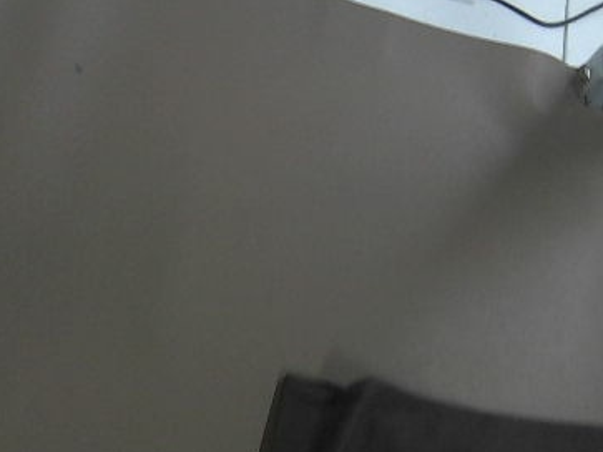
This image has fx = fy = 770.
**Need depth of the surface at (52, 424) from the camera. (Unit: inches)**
13.3 inches.

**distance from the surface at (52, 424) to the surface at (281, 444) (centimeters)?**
10.3 centimeters.

